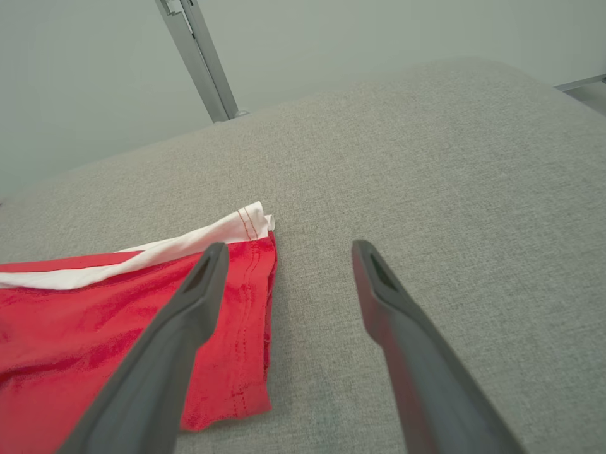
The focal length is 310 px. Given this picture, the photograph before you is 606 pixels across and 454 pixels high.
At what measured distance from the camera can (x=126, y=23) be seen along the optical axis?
544 mm

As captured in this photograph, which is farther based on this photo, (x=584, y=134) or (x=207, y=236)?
(x=584, y=134)

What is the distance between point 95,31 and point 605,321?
78.9 centimetres

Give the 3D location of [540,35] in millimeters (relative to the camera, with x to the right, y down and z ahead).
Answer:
(516, -418, 687)

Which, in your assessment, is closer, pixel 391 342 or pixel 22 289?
pixel 391 342

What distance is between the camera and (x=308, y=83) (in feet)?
2.256

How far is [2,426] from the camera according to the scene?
15.3 centimetres

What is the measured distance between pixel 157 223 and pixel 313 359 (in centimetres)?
18.8

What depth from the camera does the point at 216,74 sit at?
0.641m

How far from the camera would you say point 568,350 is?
15.9 centimetres

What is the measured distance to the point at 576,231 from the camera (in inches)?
7.81

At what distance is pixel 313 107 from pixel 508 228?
256 mm

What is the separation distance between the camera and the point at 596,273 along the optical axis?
0.179m

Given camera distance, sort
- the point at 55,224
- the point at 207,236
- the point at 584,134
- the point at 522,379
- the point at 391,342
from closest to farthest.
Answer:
the point at 391,342
the point at 522,379
the point at 207,236
the point at 584,134
the point at 55,224

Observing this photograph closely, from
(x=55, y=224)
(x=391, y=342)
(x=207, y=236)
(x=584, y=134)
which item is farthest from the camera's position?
(x=55, y=224)

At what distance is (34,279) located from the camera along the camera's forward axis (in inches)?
8.65

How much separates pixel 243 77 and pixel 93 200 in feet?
1.479

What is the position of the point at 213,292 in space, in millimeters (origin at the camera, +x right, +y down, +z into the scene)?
(-25, 18, 86)

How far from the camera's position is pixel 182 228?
26.4 centimetres

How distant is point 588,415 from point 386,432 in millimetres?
90

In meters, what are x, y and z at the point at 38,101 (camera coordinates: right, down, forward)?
(-0.573, -0.273, 0.610)

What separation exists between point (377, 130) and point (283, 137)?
0.098 metres

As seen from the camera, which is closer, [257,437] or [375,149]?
[257,437]
